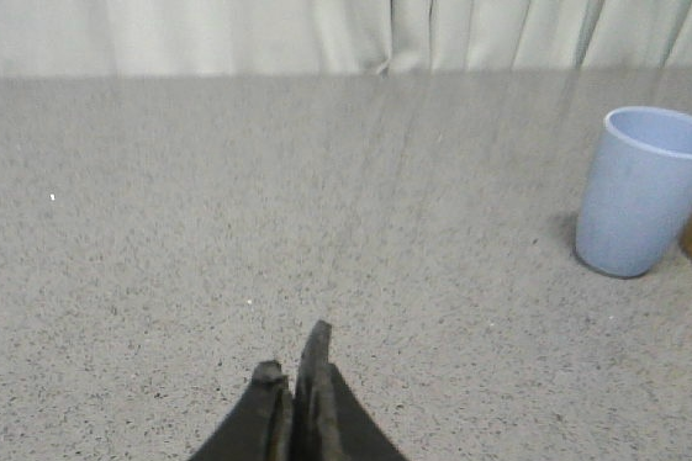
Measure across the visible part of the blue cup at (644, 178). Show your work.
Physical size ≈ 12.3 cm
Edge pixels: (621, 276), (662, 108)
Apparent size = √((662 − 621)² + (276 − 108)²) = 173 px
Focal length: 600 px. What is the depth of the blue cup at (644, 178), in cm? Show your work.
Distance = focal length × physical size ÷ apparent size = 600 × 12.3 ÷ 173 = 42.7 cm
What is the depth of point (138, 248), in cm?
46.2
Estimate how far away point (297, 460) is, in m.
0.11
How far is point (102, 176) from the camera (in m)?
0.55
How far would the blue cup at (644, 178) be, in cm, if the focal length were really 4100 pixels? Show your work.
Distance = focal length × physical size ÷ apparent size = 4100 × 12.3 ÷ 173 = 291.5 cm
